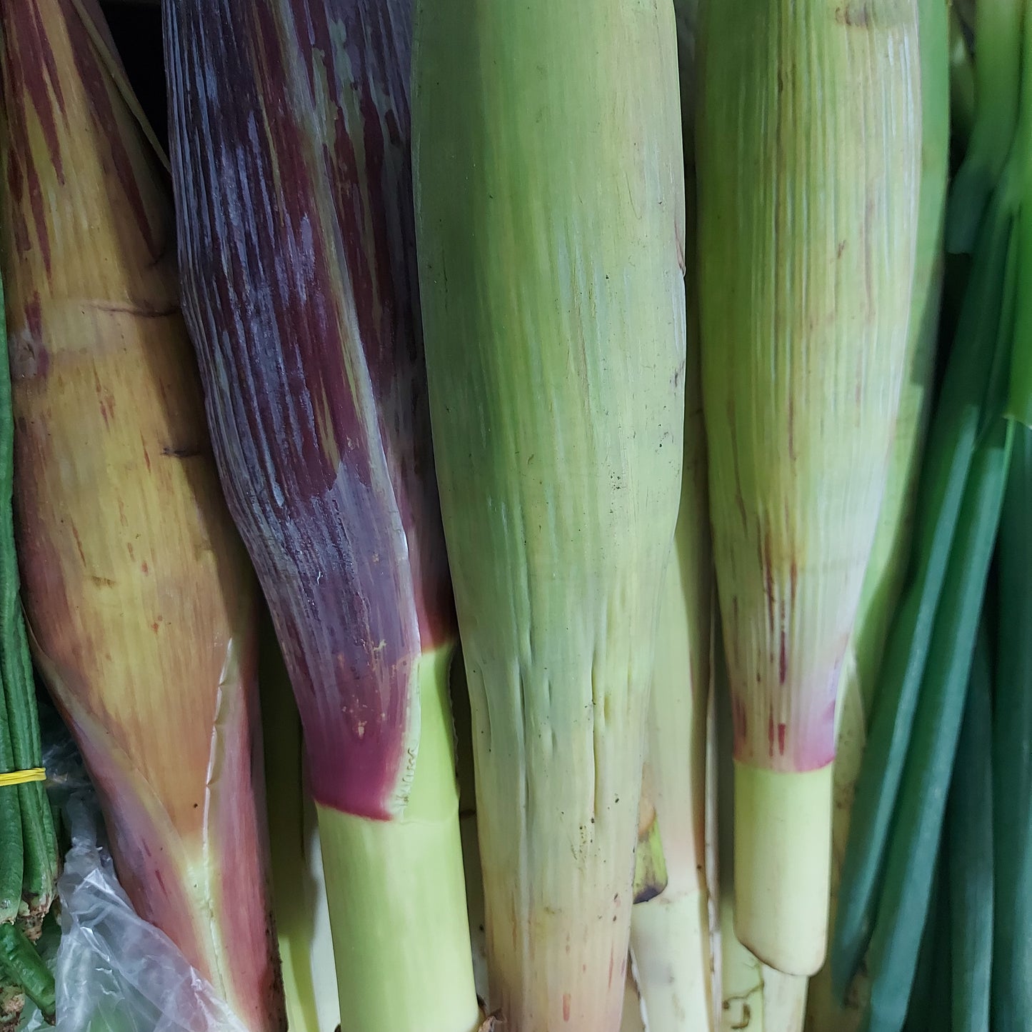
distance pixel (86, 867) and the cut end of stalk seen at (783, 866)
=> Approx. 12.3 cm
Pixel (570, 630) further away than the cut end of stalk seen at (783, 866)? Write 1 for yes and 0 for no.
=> 0
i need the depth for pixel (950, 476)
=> Approx. 17.8 cm
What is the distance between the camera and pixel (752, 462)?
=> Approx. 16.6 cm
